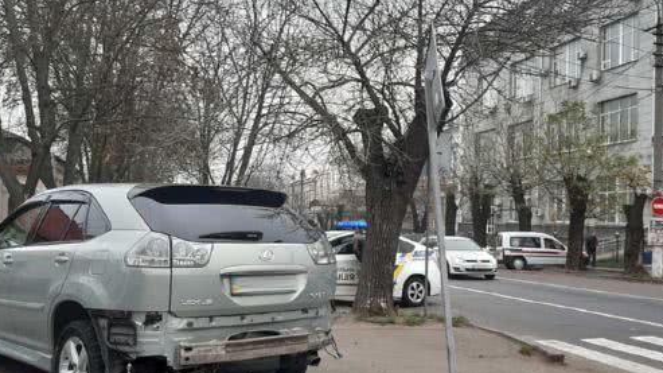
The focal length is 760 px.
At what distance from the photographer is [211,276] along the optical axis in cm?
516

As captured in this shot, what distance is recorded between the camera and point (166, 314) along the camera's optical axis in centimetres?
503

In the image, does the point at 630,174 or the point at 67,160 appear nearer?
the point at 67,160

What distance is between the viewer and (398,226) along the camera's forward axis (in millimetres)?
11858

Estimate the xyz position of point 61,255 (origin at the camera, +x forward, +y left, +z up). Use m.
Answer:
(5.76, 2.04, -0.52)

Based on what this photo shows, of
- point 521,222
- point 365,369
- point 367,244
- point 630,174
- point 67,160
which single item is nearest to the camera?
point 365,369

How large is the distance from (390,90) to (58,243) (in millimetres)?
6088

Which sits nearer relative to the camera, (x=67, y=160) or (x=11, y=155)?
(x=67, y=160)

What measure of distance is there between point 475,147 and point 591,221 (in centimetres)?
988

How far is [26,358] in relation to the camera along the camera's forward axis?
6230 millimetres

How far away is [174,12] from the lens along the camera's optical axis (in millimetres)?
14283

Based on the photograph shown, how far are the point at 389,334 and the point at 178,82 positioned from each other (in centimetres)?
758

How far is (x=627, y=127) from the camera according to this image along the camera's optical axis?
39.8 m

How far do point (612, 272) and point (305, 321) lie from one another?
27.3m

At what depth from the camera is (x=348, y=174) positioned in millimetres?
12429

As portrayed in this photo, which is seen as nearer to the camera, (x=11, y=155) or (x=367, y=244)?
(x=367, y=244)

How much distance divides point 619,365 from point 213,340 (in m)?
5.94

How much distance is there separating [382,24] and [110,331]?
671 centimetres

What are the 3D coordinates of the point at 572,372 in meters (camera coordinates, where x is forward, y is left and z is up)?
(8.15, -2.61, -2.01)

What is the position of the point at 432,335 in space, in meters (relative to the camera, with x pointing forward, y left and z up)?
(10.18, -1.36, -2.01)

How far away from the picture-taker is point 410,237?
21.3m

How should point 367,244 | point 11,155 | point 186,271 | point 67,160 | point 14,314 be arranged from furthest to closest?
point 11,155 > point 67,160 > point 367,244 > point 14,314 > point 186,271

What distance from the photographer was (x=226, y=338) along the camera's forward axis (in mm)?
5244
